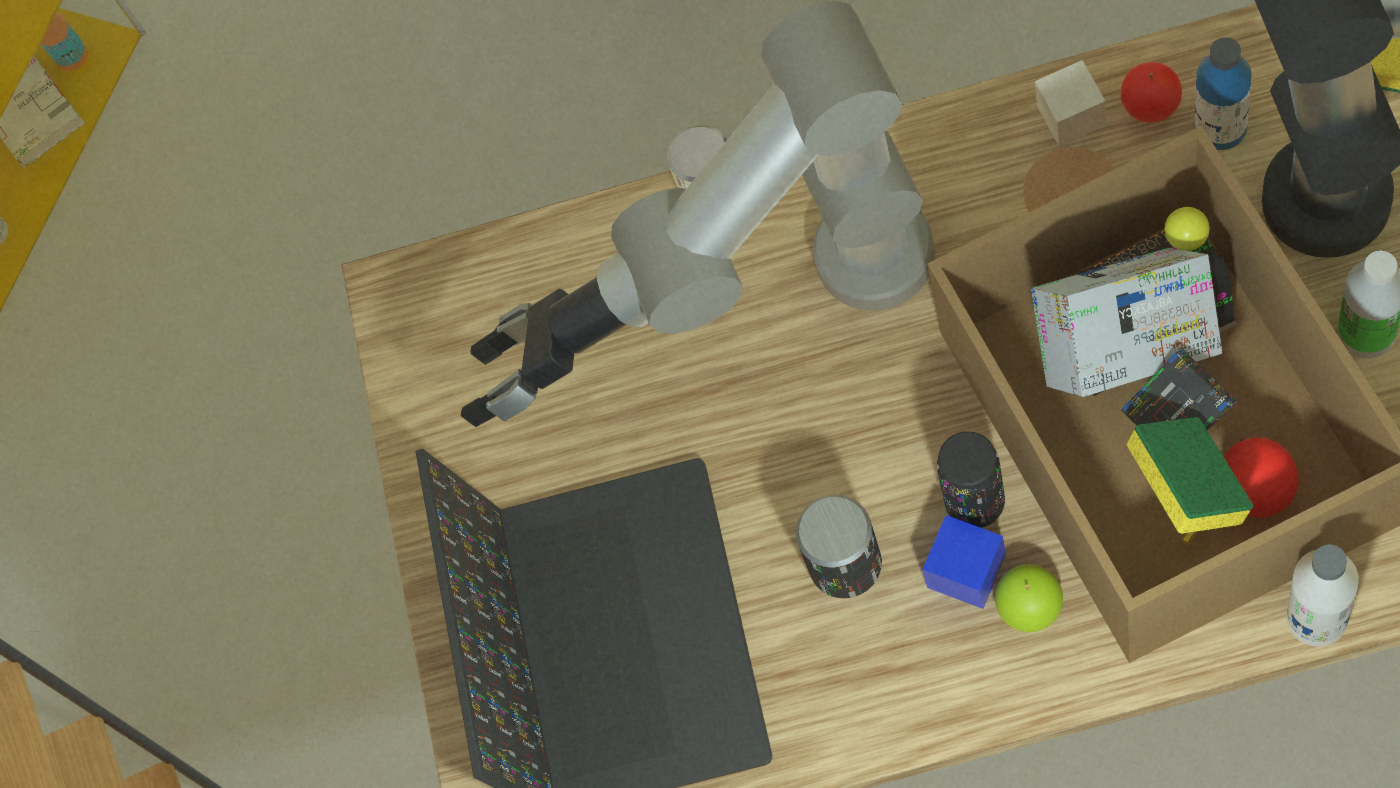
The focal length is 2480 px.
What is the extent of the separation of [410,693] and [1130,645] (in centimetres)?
140.2

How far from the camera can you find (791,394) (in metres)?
2.575

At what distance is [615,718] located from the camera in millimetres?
2462

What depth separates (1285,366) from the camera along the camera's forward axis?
8.186 ft

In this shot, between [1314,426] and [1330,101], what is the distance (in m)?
0.359

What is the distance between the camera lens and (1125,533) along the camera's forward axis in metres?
2.457

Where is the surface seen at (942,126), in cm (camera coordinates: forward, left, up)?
(266.2, -26.0, 28.7)

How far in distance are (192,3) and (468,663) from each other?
6.475 ft

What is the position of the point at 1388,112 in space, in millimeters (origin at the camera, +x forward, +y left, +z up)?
(2359, -654, 267)

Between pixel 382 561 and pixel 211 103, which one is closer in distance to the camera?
pixel 382 561

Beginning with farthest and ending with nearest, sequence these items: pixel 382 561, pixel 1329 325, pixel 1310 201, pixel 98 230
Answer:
pixel 98 230, pixel 382 561, pixel 1310 201, pixel 1329 325

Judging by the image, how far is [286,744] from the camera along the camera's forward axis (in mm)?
3486

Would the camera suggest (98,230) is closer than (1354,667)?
No

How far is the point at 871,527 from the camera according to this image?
239.4 centimetres

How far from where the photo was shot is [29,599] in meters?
3.635

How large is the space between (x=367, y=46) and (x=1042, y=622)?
6.191 feet

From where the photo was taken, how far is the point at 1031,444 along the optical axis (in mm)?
2332
